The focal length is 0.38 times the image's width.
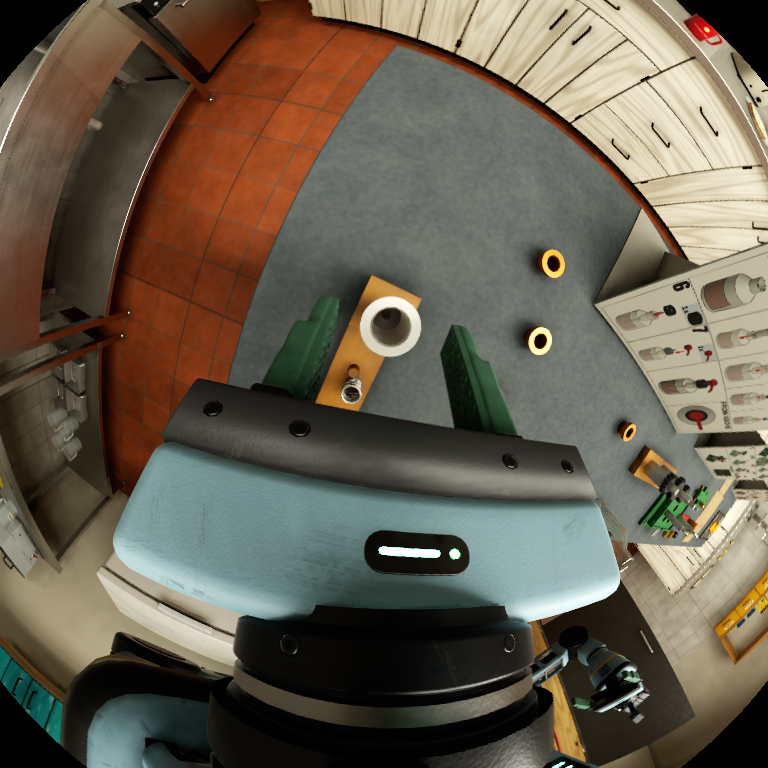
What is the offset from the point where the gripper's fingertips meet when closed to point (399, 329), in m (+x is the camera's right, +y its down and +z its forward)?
(0.007, -0.010, 0.062)

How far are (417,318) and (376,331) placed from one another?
0.133 ft

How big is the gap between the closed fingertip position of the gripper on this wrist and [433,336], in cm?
17.7

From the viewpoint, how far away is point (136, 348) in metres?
1.134

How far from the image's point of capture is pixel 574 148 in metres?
0.231

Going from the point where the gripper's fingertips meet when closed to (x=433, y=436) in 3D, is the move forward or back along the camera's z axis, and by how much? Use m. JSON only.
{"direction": "back", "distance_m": 0.083}

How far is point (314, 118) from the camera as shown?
32.78 inches

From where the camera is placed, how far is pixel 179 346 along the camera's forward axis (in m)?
1.149

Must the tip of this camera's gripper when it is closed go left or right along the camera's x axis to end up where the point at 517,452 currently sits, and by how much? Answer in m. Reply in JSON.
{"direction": "right", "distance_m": 0.030}

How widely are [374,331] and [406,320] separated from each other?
0.89 inches

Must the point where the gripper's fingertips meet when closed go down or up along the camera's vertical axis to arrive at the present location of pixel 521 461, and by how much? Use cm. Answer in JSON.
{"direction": "down", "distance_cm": 4.9}

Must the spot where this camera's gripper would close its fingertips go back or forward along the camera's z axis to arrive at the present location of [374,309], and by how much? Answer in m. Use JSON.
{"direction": "forward", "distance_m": 0.021}

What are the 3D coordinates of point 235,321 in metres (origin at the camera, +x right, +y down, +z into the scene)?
(-0.639, -0.269, 1.128)

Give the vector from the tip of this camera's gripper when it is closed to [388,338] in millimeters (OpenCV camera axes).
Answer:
(-1, -1, 49)

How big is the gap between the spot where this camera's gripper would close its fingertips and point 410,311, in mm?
28

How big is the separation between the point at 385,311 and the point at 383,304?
70mm

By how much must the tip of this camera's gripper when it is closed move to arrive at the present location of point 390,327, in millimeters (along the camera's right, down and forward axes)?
(1, -15, 81)

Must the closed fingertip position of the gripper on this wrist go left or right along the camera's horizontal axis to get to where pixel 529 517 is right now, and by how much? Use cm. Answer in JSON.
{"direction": "right", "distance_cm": 2.7}

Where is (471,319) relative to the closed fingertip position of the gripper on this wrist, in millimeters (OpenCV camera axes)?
(93, -42, 162)

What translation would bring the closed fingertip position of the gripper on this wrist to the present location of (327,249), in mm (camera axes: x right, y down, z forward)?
(-64, -111, 130)
